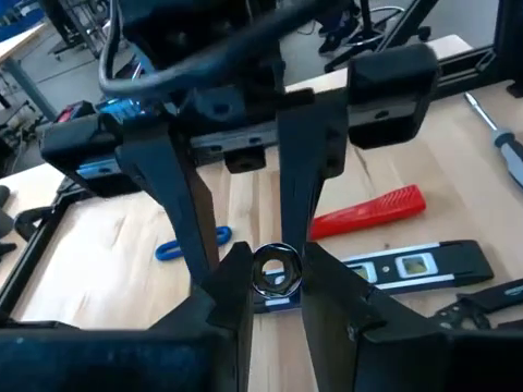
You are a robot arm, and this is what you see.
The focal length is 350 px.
- Which sits closer to the camera, the point at x=207, y=234 or the point at x=458, y=266, in this frame?
= point at x=207, y=234
- How far away from the viewer does the point at x=203, y=320 sit (mm)? Roughly is fine. Digits only.
= 60
- please estimate depth for the point at x=329, y=343
Measure in mm. Roughly is fine. Digits only.
= 74
- How far apart are the point at x=207, y=234 and the point at x=329, y=343 in real space, point to point (mm)? Roughly is fine. Digits only.
= 92
- Measured from the camera, is the point at x=121, y=214 farther than the point at x=245, y=260?
= yes
- Please give distance of the point at x=452, y=281 from the point at x=245, y=260. Measure in mm. Roughly is fine. Digits only.
= 277
- Depth of the point at x=452, y=281 from the viewer (mm)? Roughly is fine. Digits only.
= 305
- How far is the point at x=203, y=320 from the point at x=121, y=214 (mm)? Roughly is fine. Digits only.
= 543
